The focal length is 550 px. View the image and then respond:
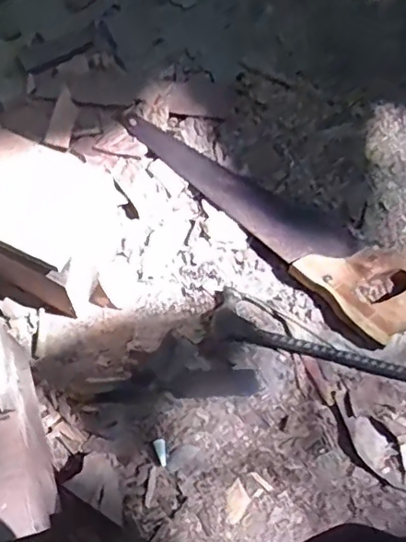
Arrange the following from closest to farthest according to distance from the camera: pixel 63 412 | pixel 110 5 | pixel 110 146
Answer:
1. pixel 63 412
2. pixel 110 146
3. pixel 110 5

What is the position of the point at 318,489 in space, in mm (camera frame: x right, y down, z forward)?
(133, 261, 651)

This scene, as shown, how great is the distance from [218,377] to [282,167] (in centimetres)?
32.1

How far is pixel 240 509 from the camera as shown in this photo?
0.633m

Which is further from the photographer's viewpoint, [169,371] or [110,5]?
[110,5]

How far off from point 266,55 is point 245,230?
0.306m

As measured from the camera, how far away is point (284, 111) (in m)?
0.869

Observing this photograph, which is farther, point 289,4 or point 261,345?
point 289,4

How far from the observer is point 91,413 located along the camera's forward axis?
0.665 metres

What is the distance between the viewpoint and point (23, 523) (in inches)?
14.78

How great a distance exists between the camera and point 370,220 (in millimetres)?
797

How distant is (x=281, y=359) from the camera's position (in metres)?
0.715

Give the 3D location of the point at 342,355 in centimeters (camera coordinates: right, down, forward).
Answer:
(16.8, 10.8, 70.6)

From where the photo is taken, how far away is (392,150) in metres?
0.854

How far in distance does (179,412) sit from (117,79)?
0.531 meters

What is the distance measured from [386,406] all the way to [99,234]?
42.8cm

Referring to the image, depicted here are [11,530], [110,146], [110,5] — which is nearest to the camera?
[11,530]

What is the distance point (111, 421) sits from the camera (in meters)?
0.666

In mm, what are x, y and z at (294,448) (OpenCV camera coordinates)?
(107, 217, 667)

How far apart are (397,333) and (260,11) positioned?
0.559 m

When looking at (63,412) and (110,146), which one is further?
(110,146)

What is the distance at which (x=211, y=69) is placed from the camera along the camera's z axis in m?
0.904

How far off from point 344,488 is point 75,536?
0.321m
